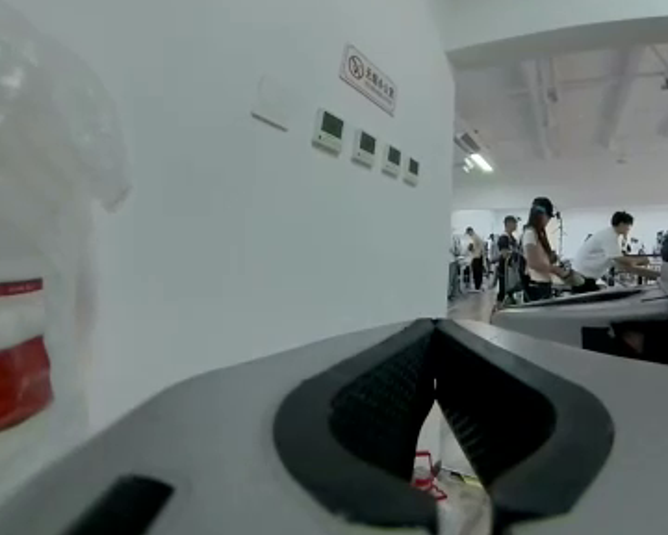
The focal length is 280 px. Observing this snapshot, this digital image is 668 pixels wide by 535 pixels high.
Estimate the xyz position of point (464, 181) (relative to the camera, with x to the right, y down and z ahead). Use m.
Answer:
(2.288, -1.485, 4.445)

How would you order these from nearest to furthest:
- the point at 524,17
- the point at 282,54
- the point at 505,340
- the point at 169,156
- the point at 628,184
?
the point at 505,340
the point at 169,156
the point at 282,54
the point at 524,17
the point at 628,184

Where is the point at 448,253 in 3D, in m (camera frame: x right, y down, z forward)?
(0.510, -0.048, 1.219)

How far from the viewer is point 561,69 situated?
193.5 cm

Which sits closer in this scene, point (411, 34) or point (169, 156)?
point (169, 156)

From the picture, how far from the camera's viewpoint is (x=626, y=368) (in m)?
0.052

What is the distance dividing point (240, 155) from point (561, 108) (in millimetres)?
4169

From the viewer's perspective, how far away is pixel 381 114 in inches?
29.53

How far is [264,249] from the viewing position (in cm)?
56.8

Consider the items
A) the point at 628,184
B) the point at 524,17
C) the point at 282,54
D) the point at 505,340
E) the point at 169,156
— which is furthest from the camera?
the point at 628,184

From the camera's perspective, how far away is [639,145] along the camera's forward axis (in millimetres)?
2304

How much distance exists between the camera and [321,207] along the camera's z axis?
2.150 ft

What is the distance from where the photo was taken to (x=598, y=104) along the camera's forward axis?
6.962ft

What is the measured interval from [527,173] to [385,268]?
4500 mm

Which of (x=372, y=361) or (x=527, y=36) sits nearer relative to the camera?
(x=372, y=361)

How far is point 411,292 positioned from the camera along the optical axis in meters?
0.999

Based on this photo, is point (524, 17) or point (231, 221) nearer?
point (231, 221)

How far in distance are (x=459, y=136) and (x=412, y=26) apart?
3.441m

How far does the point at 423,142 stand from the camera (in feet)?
3.139

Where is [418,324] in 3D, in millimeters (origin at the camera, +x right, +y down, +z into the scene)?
(31, 22, 106)

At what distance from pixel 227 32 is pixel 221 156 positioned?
0.229 metres

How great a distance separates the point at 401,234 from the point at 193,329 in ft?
2.142

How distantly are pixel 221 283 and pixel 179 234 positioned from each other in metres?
0.110
